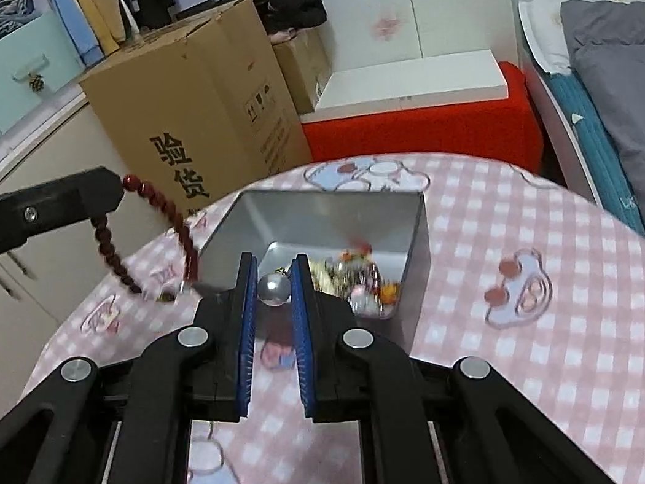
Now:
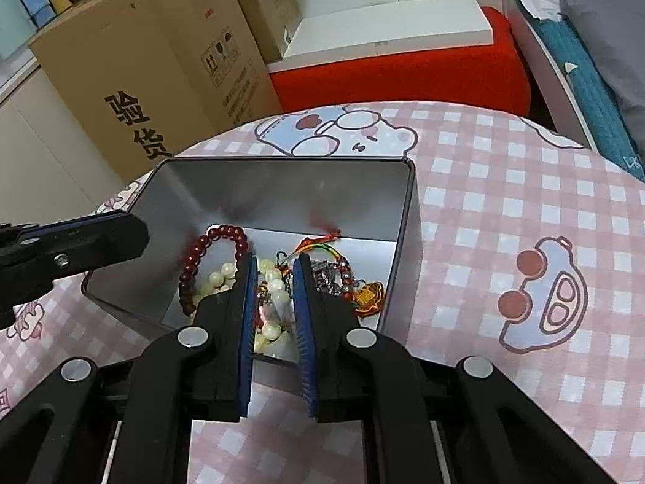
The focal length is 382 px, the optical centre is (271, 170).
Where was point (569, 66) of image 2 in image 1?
[575, 117]
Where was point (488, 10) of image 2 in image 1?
[504, 65]
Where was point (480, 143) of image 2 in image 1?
[476, 184]
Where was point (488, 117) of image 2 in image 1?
[484, 165]
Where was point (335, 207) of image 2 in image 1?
[365, 230]
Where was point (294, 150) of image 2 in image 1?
[335, 190]
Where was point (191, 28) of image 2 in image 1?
[235, 80]
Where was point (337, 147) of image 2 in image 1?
[369, 187]
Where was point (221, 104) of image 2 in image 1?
[259, 150]
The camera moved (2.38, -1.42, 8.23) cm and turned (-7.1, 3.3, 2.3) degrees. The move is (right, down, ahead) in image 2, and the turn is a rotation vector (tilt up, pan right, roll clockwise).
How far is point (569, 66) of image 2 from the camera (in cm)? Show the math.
In image 1: (575, 117)
Lens distortion: too large to triangulate
Depth by eye ≈ 61.8 cm
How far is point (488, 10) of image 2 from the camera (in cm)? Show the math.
In image 1: (504, 65)
Lens distortion: too large to triangulate
Depth by eye ≈ 103.7 cm
